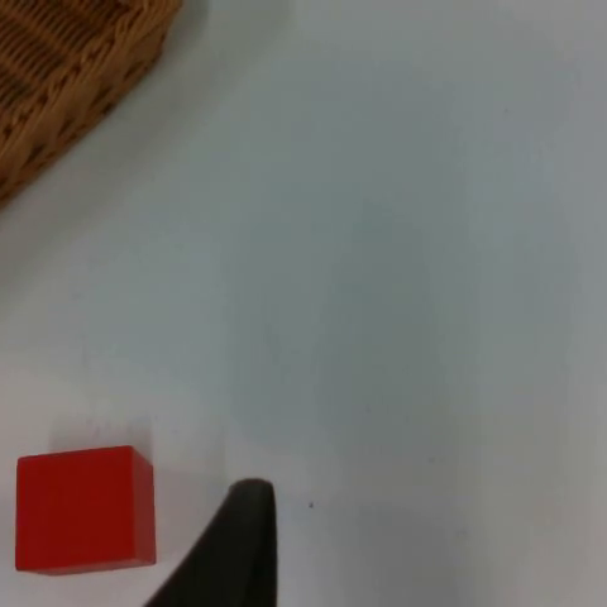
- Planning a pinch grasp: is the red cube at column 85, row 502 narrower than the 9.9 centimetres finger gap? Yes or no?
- yes
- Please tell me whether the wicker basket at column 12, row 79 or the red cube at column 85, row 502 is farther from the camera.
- the wicker basket
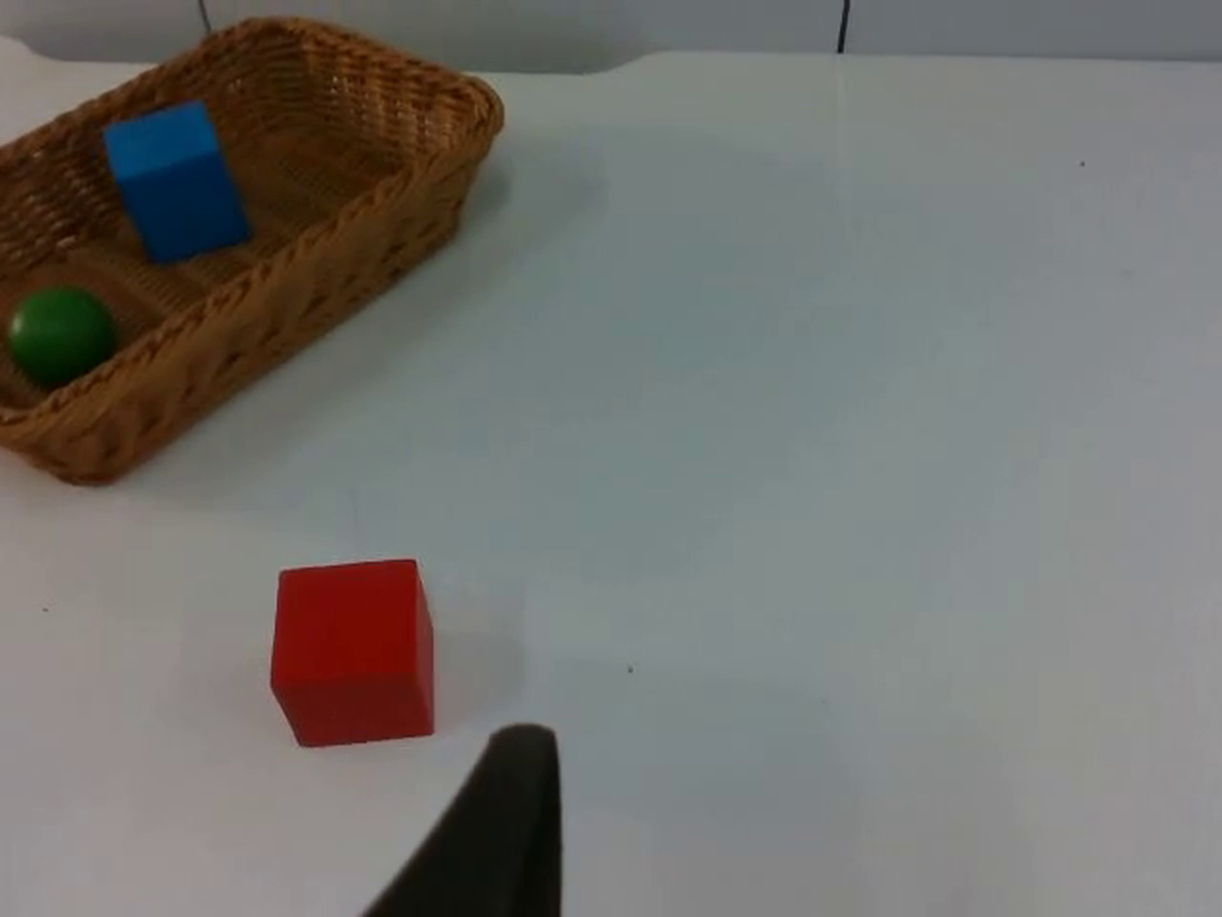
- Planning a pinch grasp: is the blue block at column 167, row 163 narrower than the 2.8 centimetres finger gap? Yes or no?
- no
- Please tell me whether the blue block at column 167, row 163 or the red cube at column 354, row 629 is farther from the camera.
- the blue block
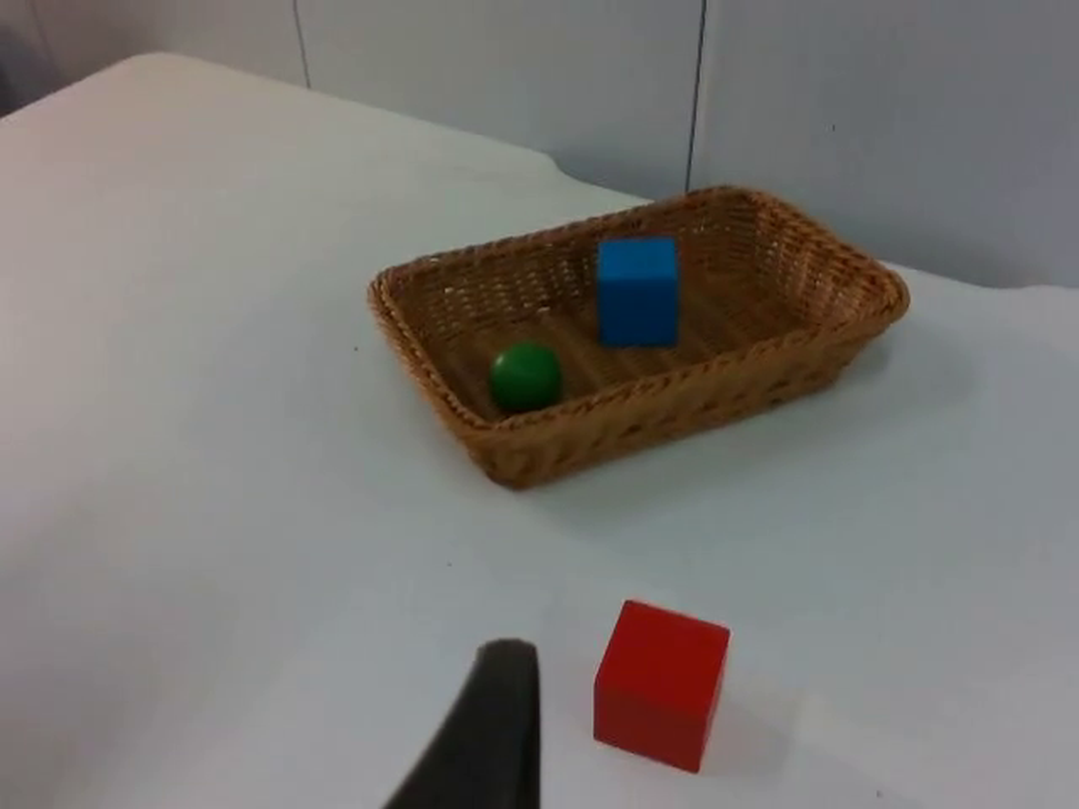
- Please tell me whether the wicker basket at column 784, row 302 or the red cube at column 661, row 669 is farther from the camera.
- the wicker basket
